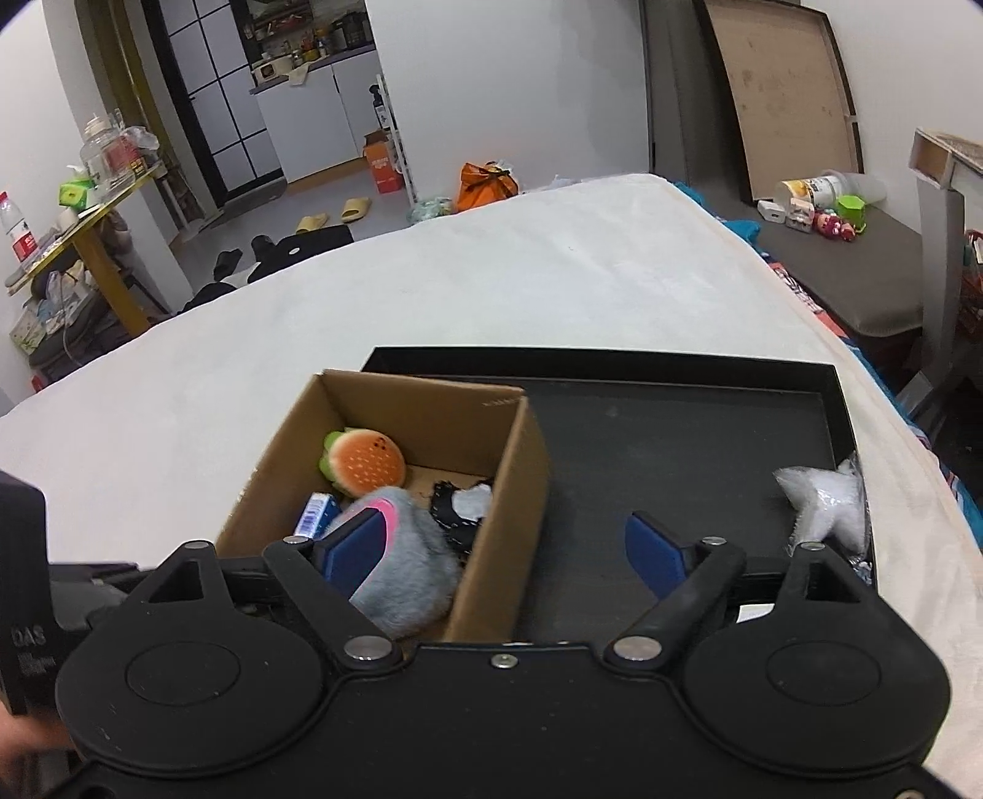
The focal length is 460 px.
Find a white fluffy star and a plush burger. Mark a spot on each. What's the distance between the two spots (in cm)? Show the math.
White fluffy star: pixel (824, 507), depth ≈ 22.9 cm
Plush burger: pixel (366, 464), depth ≈ 30.0 cm
Difference across the image ≈ 29.3 cm
Depth difference = 30.0 − 22.9 = 7.1 cm
Total distance = √(difference across the image² + depth difference²) = √(29.3² + 7.1²) = 30.1 cm
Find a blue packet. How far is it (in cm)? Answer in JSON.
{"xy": [317, 514], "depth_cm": 26.4}
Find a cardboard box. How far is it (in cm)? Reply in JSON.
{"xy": [523, 486], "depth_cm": 24.2}
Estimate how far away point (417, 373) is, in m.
0.42
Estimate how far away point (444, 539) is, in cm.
24.9
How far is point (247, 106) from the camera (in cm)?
218.7
